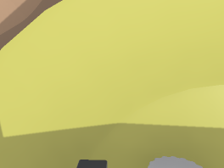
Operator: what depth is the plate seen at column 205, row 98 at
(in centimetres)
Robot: 12.0
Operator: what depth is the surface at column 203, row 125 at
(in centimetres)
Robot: 12.2
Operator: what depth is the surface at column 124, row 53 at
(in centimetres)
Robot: 11.1
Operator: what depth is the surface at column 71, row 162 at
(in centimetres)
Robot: 13.1
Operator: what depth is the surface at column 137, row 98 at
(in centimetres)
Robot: 12.1
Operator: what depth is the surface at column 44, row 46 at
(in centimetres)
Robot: 10.8
